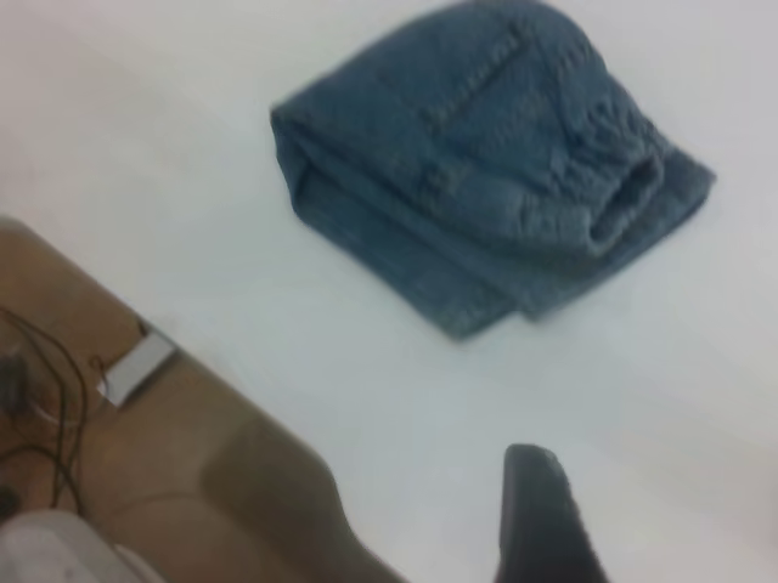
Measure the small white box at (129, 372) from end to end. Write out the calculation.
Actual span: about 5.4 cm
Opposite edges: (104, 397), (164, 338)
Span in pixels = sqrt((164 - 104)^2 + (397 - 338)^2) = 84 px
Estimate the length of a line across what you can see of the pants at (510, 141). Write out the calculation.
Actual span: about 23.0 cm
Opposite edges: (355, 258), (606, 70)
Span in pixels = sqrt((606 - 355)^2 + (258 - 70)^2) = 314 px
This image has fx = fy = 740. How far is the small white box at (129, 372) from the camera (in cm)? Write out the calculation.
Distance = focal length * actual span / span in pixels = 740 * 5.4 / 84 = 47.6 cm
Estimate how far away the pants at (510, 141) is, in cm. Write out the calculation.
Distance = focal length * actual span / span in pixels = 740 * 23.0 / 314 = 54.2 cm
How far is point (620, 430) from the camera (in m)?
0.47
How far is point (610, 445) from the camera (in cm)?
46.2
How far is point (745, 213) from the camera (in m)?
0.54
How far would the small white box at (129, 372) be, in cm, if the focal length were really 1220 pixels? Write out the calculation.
Distance = focal length * actual span / span in pixels = 1220 * 5.4 / 84 = 78.4 cm
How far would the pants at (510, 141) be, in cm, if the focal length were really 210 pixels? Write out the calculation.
Distance = focal length * actual span / span in pixels = 210 * 23.0 / 314 = 15.4 cm
